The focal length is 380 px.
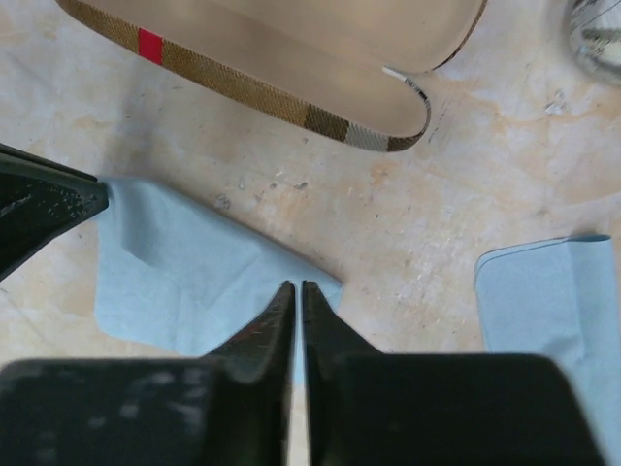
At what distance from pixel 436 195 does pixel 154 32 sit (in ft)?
0.467

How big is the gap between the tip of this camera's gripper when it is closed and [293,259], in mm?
54

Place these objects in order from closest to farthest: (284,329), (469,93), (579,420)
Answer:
(579,420)
(284,329)
(469,93)

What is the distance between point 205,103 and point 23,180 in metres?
0.089

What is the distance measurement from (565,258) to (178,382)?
8.31 inches

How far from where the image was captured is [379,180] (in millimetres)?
193

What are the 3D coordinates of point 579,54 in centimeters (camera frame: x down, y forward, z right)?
(-7.7, 16.0, 11.5)

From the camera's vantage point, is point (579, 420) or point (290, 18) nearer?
point (579, 420)

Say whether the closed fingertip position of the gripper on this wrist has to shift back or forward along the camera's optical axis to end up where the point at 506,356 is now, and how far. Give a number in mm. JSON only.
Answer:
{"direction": "back", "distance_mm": 114}

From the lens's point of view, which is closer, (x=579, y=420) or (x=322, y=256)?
(x=579, y=420)

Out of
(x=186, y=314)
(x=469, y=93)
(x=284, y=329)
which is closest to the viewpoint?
(x=284, y=329)

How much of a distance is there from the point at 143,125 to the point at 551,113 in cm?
20.4

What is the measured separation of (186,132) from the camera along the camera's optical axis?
196mm

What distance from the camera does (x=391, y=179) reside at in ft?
0.630

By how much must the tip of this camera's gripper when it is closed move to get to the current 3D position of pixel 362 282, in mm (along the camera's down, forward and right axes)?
(5, 53, 31)

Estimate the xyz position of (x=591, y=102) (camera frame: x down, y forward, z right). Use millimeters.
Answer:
(-64, 179, 134)

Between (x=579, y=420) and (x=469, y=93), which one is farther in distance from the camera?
(x=469, y=93)

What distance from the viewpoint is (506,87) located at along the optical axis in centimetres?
18.1

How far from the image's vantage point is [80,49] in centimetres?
19.3

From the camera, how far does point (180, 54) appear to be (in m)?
0.138

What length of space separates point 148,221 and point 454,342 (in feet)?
0.576

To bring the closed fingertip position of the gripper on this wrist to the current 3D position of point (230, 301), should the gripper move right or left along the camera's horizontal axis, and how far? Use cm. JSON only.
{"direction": "left", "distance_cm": 4.0}

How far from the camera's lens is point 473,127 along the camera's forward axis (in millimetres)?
185

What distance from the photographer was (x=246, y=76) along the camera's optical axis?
13.6 centimetres

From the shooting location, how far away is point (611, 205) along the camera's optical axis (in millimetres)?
186

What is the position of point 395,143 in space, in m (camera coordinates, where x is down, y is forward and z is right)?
(-0.034, 0.140, 0.031)

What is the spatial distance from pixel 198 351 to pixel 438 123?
0.584ft
